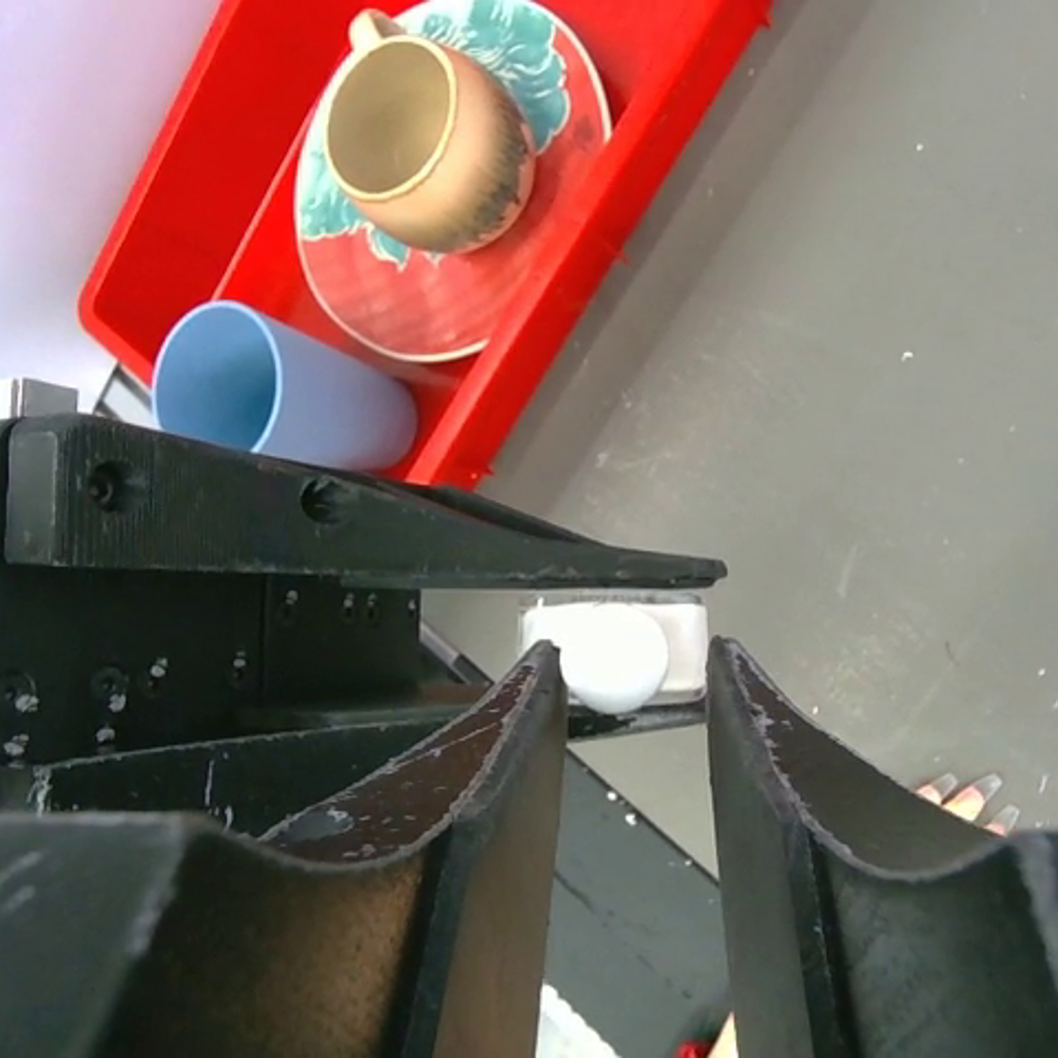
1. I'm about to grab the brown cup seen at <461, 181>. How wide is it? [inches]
4.4 in
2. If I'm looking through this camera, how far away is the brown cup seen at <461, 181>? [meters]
0.431 m
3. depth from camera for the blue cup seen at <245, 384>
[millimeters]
474 mm
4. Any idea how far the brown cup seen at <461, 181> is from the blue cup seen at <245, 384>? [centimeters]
16.5 cm
